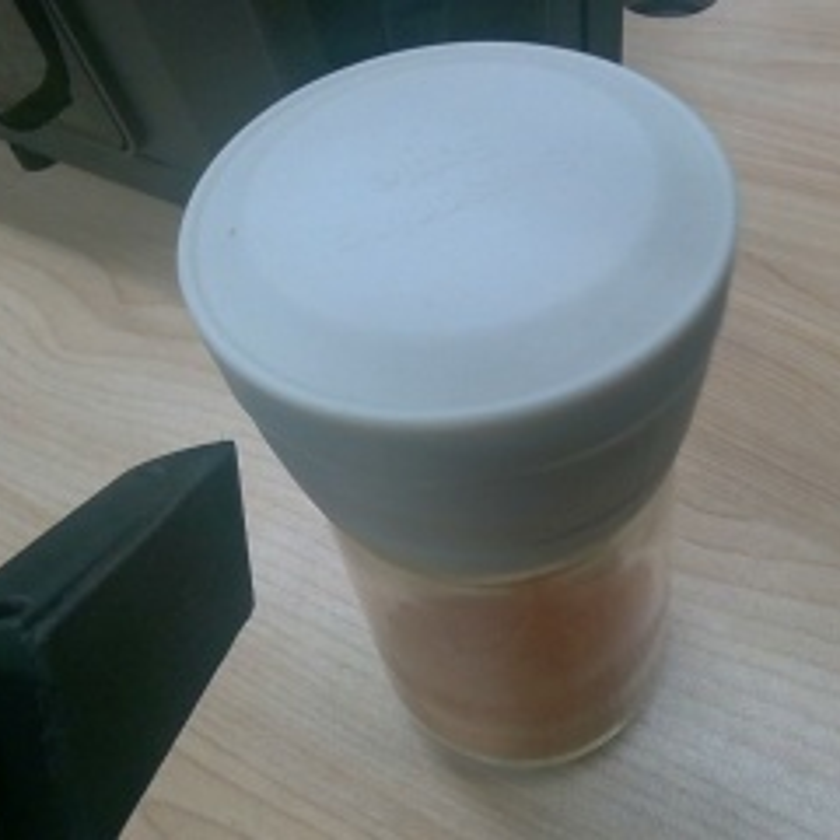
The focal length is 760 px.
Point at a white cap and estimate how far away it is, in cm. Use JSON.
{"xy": [460, 229], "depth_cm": 7.1}
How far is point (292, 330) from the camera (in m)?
0.07
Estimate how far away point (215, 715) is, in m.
0.18
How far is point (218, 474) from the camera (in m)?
0.08
